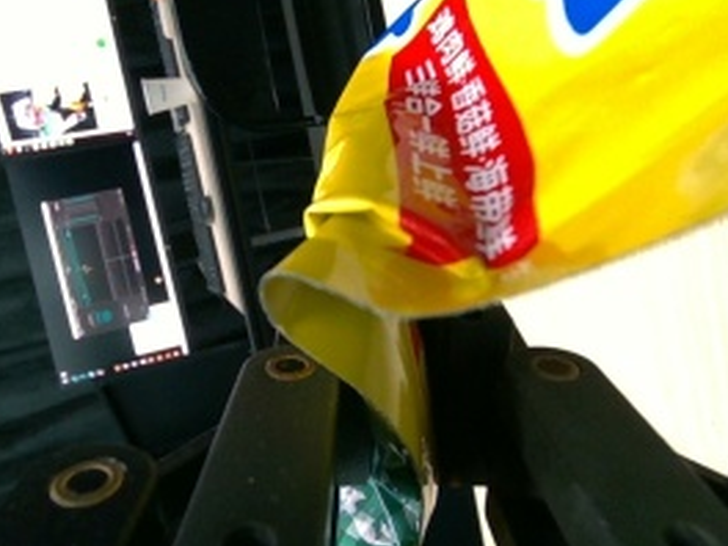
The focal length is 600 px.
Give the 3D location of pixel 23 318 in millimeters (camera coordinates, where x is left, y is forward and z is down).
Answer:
(1171, 2015, 157)

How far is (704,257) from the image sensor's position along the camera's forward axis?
0.297m

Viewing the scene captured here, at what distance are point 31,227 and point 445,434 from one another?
1.821 metres

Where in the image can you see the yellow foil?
[621,128]

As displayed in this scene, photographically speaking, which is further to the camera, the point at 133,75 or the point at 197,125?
the point at 133,75

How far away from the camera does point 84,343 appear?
1691 mm

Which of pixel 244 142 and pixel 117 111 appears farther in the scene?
pixel 244 142

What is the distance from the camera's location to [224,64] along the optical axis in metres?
1.185

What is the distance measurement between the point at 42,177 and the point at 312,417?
5.962 ft

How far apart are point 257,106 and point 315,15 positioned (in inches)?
12.15

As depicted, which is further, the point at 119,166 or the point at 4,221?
the point at 4,221

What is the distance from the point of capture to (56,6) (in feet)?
5.098

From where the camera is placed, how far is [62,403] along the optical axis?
2064 mm

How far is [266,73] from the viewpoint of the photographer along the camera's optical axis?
119.8cm

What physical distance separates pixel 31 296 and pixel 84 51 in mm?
890

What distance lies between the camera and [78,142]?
1625mm

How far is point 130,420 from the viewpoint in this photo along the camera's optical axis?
6.104 ft

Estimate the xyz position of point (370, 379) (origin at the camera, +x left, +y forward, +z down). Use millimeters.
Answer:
(-1, 75, 13)
